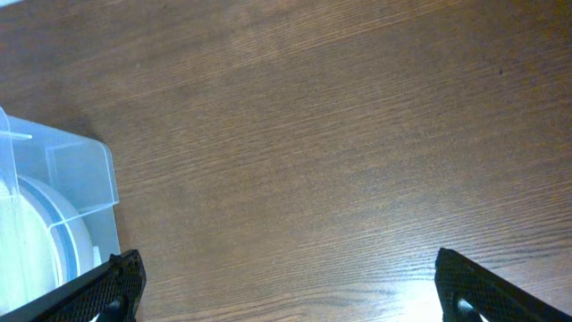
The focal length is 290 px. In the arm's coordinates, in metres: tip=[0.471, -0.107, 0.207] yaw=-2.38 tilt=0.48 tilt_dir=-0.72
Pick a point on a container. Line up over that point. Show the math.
Container: at (68, 182)
Where the gripper would land: (294, 202)
Offset right in the image ≈ -0.257 m
Offset up in the image ≈ 0.019 m
Image right, in the arm's axes = (cos(yaw), sin(yaw)) = (cos(-2.38), sin(-2.38)) = (-0.724, -0.690)
Image up, in the arm's axes = (-sin(yaw), cos(yaw)) = (0.690, -0.724)
Move = offset right · image right + offset up · image up = -0.257 · (-0.724, -0.690) + 0.019 · (0.690, -0.724) = (0.199, 0.164) m
New position = tip + move = (0.471, -0.107) + (0.199, 0.164) = (0.670, 0.057) m
Length of the move = √(0.199² + 0.164²) = 0.258 m
Lined up already (within 0.02 m)? 0.258 ≥ 0.02, so no
